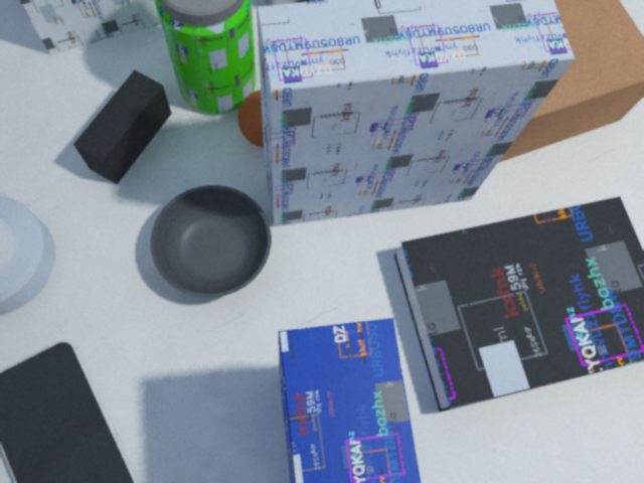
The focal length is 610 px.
**how far past the box at [397, 99] is the block at [124, 127], depth-wise**
approx. 13.5 cm

**Let me know the depth of the book at [526, 301].**
approx. 47.9 cm

**depth of the bowl at [210, 240]**
approx. 50.9 cm

